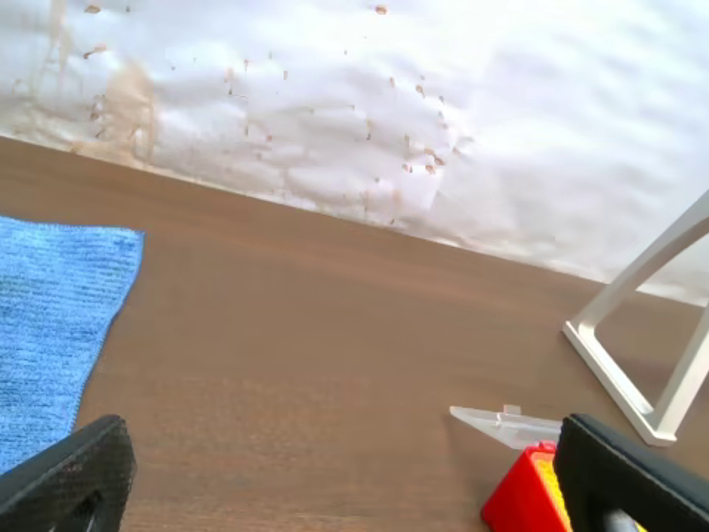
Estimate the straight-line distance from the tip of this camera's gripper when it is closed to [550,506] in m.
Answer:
0.21

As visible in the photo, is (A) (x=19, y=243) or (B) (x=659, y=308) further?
(B) (x=659, y=308)

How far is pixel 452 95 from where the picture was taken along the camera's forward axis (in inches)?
23.06

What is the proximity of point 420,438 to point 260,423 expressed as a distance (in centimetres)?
11.6

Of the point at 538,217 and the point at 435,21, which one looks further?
the point at 538,217

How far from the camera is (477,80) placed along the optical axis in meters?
0.58

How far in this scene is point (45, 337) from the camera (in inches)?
11.80

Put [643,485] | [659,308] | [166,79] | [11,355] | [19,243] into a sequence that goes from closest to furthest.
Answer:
[643,485]
[11,355]
[19,243]
[166,79]
[659,308]

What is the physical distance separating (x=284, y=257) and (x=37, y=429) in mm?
283

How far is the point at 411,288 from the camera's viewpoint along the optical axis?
532mm

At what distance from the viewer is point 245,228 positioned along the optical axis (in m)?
0.52

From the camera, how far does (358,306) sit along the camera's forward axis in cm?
46.5

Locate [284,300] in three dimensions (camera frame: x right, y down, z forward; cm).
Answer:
(-6.4, 3.2, 43.3)

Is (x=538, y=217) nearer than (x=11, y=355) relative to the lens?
No

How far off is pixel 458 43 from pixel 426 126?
9.8 centimetres

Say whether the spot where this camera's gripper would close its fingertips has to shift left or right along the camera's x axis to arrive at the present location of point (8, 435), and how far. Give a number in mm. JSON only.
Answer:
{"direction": "left", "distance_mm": 177}

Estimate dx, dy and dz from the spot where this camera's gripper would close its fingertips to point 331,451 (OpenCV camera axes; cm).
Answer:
(-1.1, 8.4, 21.2)

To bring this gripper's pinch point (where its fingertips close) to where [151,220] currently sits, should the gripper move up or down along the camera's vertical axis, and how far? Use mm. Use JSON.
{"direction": "up", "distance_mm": 81}

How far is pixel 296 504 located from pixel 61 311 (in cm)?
20.7

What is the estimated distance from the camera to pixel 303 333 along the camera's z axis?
1.319 feet

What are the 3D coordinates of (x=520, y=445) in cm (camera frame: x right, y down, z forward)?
(12.8, 13.9, 37.4)

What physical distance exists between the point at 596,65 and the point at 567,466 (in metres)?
0.64

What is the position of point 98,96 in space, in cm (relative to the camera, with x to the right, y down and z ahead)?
(-28.3, -18.7, 51.4)

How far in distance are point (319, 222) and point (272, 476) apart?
368 millimetres

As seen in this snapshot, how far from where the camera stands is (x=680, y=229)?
1.529 feet

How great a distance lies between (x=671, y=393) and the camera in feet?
1.43

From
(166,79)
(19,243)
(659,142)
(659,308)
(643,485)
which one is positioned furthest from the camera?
(659,308)
